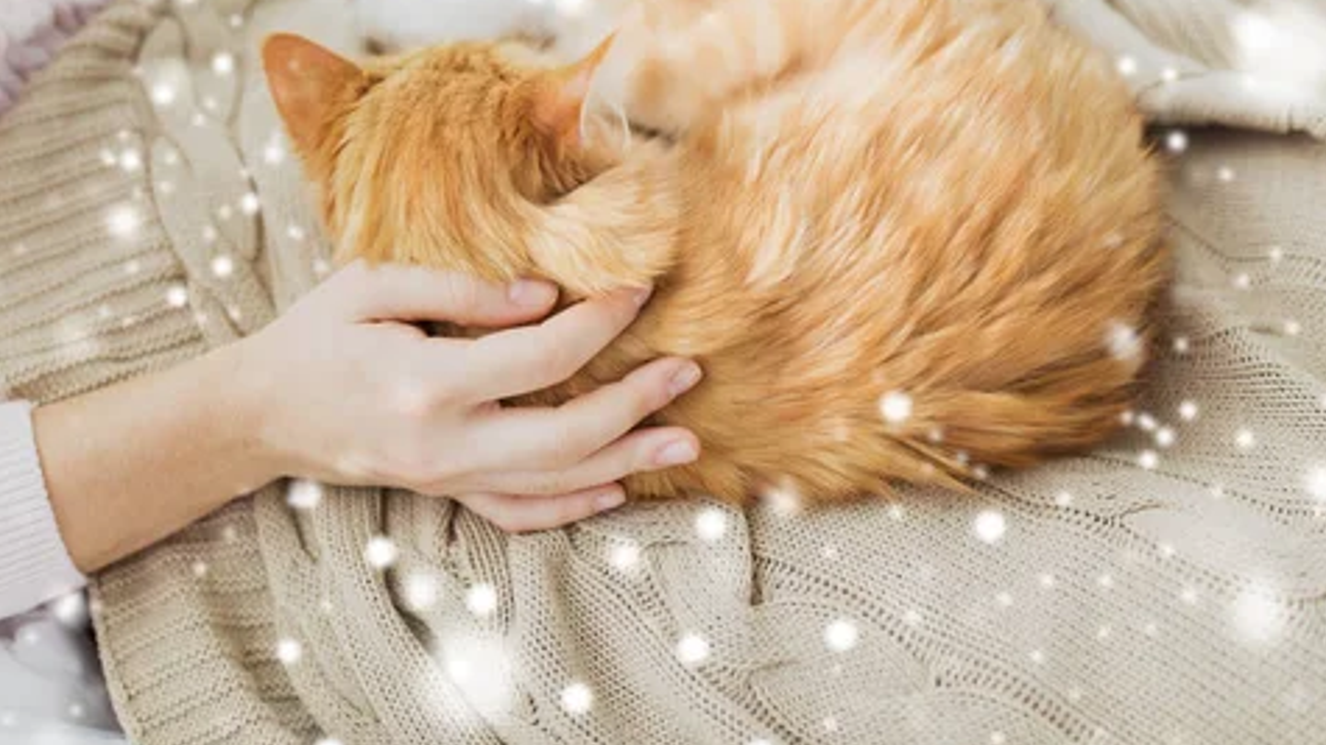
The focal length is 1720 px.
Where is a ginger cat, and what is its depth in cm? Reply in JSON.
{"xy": [783, 205], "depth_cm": 65.7}
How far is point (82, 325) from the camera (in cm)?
75.5
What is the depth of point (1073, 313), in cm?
65.1
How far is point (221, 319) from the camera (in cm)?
75.7
